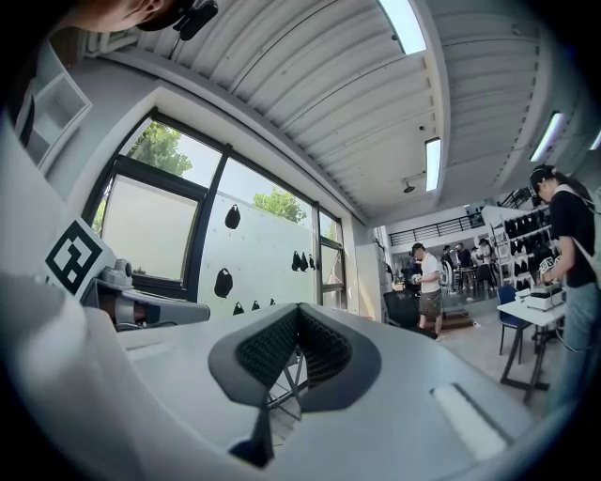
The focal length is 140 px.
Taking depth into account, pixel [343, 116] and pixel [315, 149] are 0.62 metres apart.
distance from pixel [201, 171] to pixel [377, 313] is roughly 3.35 metres
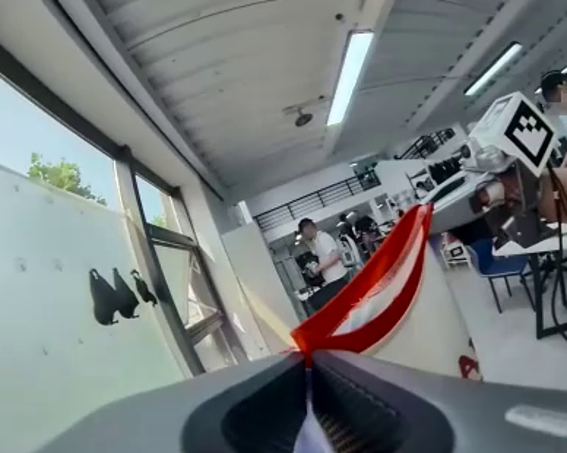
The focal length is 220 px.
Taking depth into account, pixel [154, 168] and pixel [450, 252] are 4.69 metres apart.
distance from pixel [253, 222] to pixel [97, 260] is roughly 1.59 metres
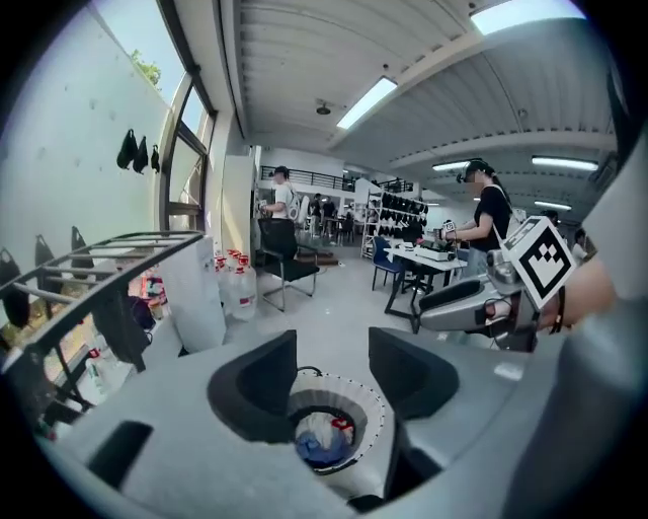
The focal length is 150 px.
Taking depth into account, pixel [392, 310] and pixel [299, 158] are 4.90 metres apart.
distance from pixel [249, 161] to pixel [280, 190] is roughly 0.64 metres
